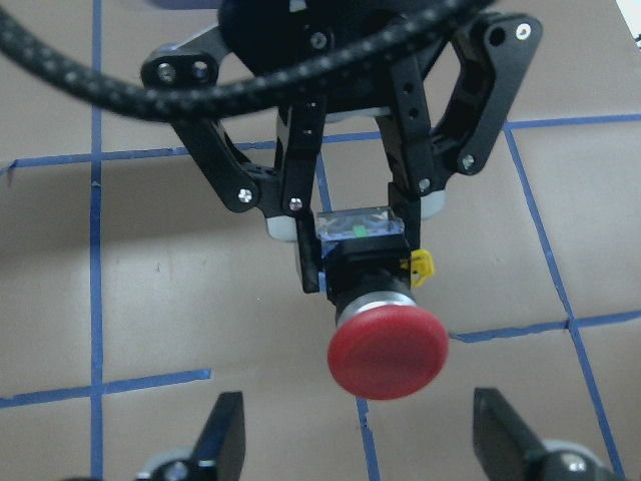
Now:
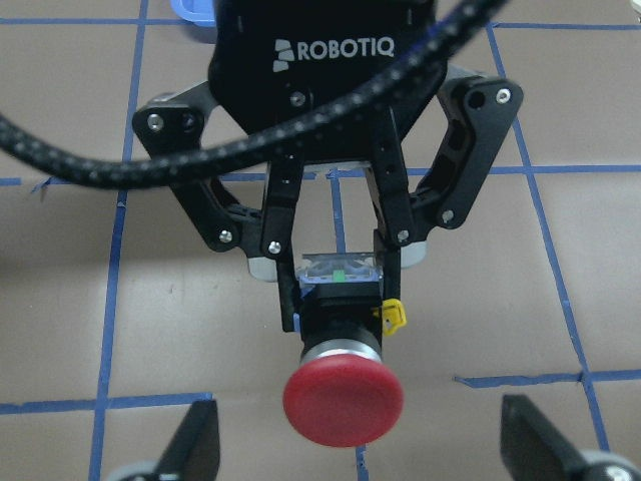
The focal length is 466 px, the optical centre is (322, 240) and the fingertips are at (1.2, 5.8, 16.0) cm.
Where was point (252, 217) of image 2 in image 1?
[269, 175]
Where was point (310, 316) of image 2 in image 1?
[337, 273]
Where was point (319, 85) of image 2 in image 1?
[341, 26]
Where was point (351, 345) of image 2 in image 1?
[390, 296]
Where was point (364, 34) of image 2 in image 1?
out of view
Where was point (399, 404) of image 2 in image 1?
[444, 352]
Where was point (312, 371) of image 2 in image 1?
[358, 325]
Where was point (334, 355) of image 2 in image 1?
[377, 308]
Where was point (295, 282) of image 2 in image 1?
[316, 240]
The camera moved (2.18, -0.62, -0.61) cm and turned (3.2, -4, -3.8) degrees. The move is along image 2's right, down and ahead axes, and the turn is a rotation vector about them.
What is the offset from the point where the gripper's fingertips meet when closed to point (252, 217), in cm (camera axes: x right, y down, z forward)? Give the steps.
Same point in image 1: (269, 175)
Lens distortion: small
Without the rotation = (269, 175) rotated by (-3.2, 4, 3.8) degrees = (305, 199)
Parallax in x = 305 − 252 = 53 px
Pixels from centre = 305 − 322 = -17 px
Depth = (focal length × move right − pixels from centre × move ahead) ÷ parallax = (466 × 2.18 − (-17) × (-0.61)) ÷ 53 = (1015.88 − 10.37) ÷ 53 = 1005.51 ÷ 53 = 19.0 cm
Right of the camera = (x − centre x) × depth ÷ focal length = (252 − 322) × 19.0 ÷ 466 = -2.9 cm
Down from the camera = (y − centre y) × depth ÷ focal length = (217 − 240) × 19.0 ÷ 466 = -0.9 cm
From the fingertips = (right, down, depth) − fingertips = (-2.9, -0.9, 19.0) − (1.2, 5.8, 16.0) = (-4.1, -6.7, 3.0) cm
Between the fingers? no
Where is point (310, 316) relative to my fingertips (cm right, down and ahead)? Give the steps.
Same point in image 1: (337, 273)
Lens distortion: small
Without the rotation = (337, 273) rotated by (-3.2, 4, 3.8) degrees = (367, 302)
Parallax in x = 367 − 310 = 57 px
Pixels from centre = 367 − 322 = 45 px
Depth = (focal length × move right − pixels from centre × move ahead) ÷ parallax = (466 × 2.18 − 45 × (-0.61)) ÷ 57 = (1015.88 − (-27.45)) ÷ 57 = 1043.33 ÷ 57 = 18.3 cm
Right of the camera = (x − centre x) × depth ÷ focal length = (310 − 322) × 18.3 ÷ 466 = -0.5 cm
Down from the camera = (y − centre y) × depth ÷ focal length = (316 − 240) × 18.3 ÷ 466 = 3.0 cm
From the fingertips = (right, down, depth) − fingertips = (-0.5, 3.0, 18.3) − (1.2, 5.8, 16.0) = (-1.7, -2.8, 2.3) cm
Between the fingers? no
